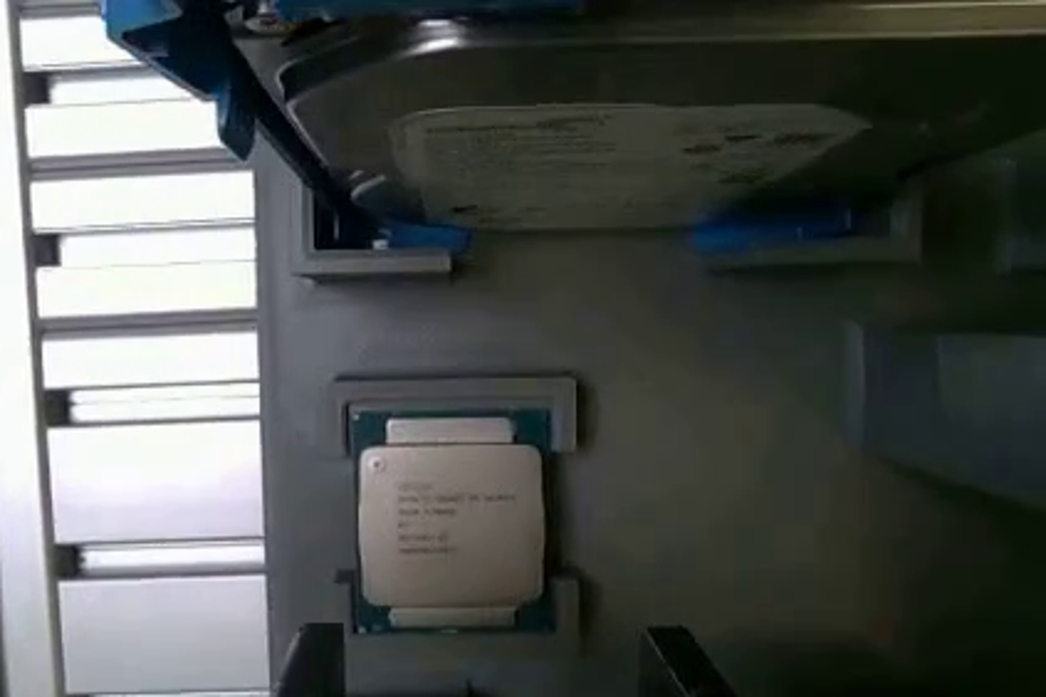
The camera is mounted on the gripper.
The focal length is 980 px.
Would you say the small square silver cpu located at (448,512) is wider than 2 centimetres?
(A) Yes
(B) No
A
